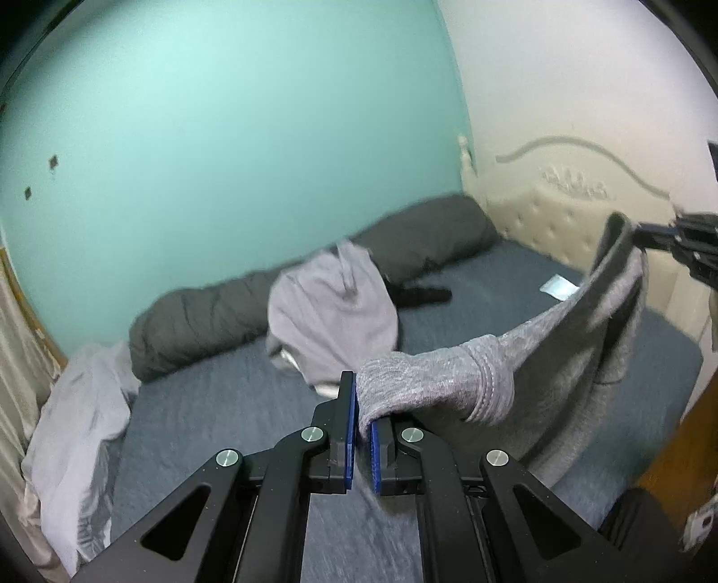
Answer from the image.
Is the separation between the point at (x=512, y=172) and the camera under 97 inches?
Answer: Yes.
Could you tell me how far apart the point at (x=375, y=79) and the point at (x=329, y=333) really are? Answer in inches. Number only.
Answer: 46.4
What's the range from the camera to the point at (x=558, y=242)? Answer in inches. Number only.
Answer: 38.1
Which is at less depth: the point at (x=134, y=330) or the point at (x=375, y=79)?
Answer: point at (x=134, y=330)
What's the camera's distance to the point at (x=329, y=333)? Answer in inches. Number only.
Answer: 31.6
